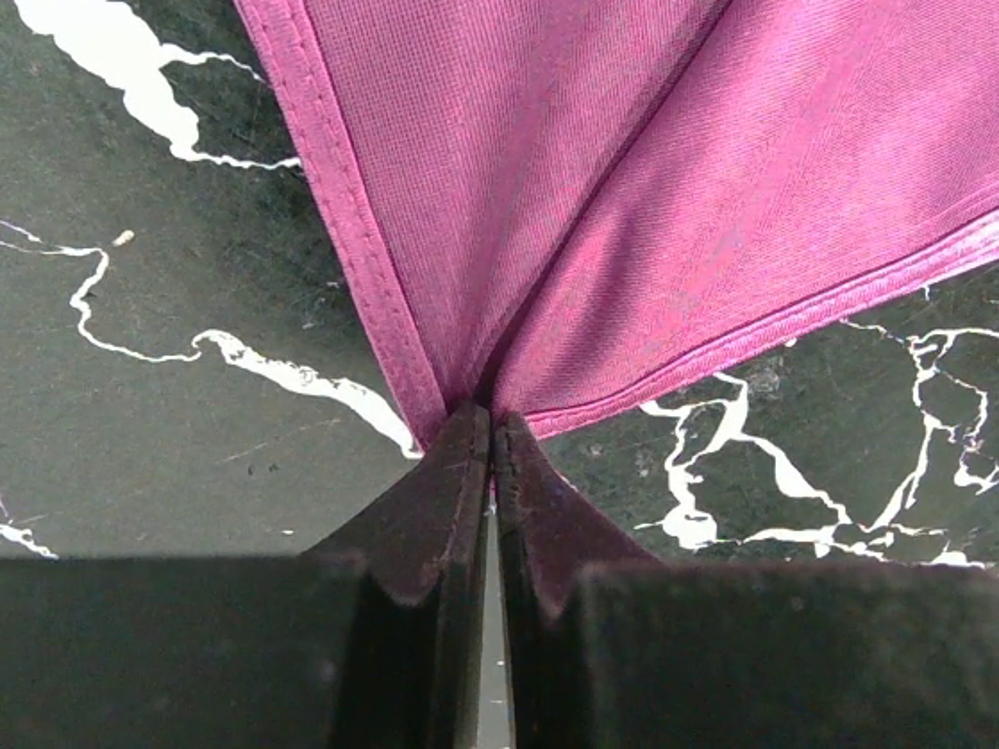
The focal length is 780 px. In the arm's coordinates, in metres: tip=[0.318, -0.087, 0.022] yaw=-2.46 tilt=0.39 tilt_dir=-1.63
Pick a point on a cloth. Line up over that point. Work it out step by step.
Cloth: at (681, 115)
Spot straight below the gripper: (480, 394)
Offset right in the image ≈ 0.032 m
Offset up in the image ≈ 0.057 m
Image right, in the arm's axes = (cos(yaw), sin(yaw)) = (cos(-2.46), sin(-2.46)) = (-0.777, -0.630)
Image up, in the arm's axes = (-sin(yaw), cos(yaw)) = (0.630, -0.777)
Move = offset right × image right + offset up × image up = 0.032 × (-0.777, -0.630) + 0.057 × (0.630, -0.777) = (0.011, -0.064) m
New position = tip + move = (0.318, -0.087) + (0.011, -0.064) = (0.329, -0.151) m
Distance to move = √(0.011² + (-0.064)²) = 0.065 m
Already lined up (within 0.02 m)? 0.065 ≥ 0.02, so no
